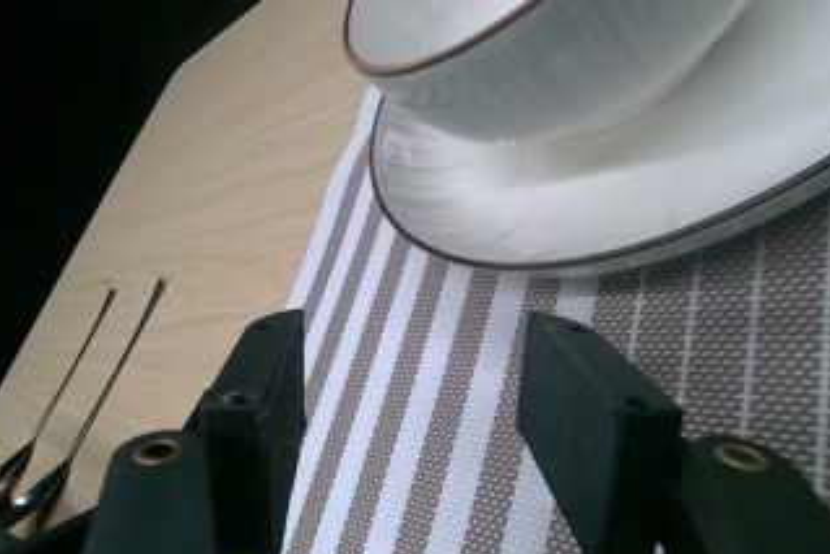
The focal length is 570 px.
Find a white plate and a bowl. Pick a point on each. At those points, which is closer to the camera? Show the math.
White plate: pixel (602, 201), depth ≈ 15.8 cm
Bowl: pixel (511, 71), depth ≈ 12.1 cm
Comparison: 12.1 < 15.8
Closer to the camera: bowl
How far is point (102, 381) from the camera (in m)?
0.396
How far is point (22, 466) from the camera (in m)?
0.433
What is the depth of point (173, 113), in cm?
63.5
